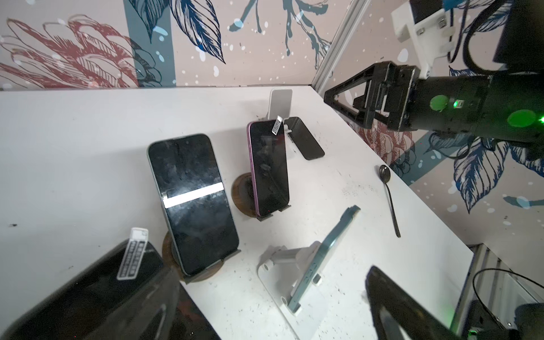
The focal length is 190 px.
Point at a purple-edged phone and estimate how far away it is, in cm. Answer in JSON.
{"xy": [267, 144], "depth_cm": 30.7}
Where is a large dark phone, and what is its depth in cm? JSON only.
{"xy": [182, 158], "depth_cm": 22.0}
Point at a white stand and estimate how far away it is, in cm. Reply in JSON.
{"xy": [282, 269], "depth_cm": 30.6}
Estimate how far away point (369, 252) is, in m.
0.39
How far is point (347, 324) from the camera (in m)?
0.29
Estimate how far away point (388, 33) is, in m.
0.59
